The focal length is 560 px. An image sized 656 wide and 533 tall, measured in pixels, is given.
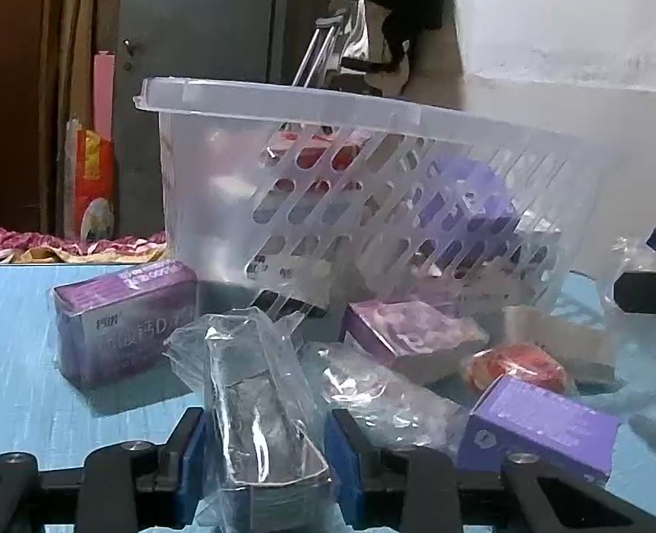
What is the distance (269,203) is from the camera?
9.67 inches

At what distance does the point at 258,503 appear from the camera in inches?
4.77

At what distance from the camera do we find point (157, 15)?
230.4cm

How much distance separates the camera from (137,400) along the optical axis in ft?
0.711

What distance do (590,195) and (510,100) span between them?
907mm

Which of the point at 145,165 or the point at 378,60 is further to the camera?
the point at 145,165

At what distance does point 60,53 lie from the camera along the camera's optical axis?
213.6 centimetres

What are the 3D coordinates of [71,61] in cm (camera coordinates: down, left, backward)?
(-95.6, 113.8, -220.0)

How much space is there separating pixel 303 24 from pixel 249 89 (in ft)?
7.717

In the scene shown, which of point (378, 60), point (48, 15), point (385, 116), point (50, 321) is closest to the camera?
point (385, 116)

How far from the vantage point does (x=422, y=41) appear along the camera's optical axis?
1414 millimetres

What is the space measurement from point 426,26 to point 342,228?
4.053 feet

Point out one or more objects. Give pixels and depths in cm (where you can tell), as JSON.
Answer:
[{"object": "pink-patterned box", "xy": [407, 332], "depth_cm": 24.9}, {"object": "clear plastic bag", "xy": [258, 423]}]

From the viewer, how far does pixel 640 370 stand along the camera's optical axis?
0.311 meters

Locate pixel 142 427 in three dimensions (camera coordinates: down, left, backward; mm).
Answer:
(63, 71, -200)

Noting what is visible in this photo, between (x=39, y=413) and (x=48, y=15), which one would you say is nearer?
(x=39, y=413)

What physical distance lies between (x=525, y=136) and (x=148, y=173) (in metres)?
2.476

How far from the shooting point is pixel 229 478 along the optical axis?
0.397 feet
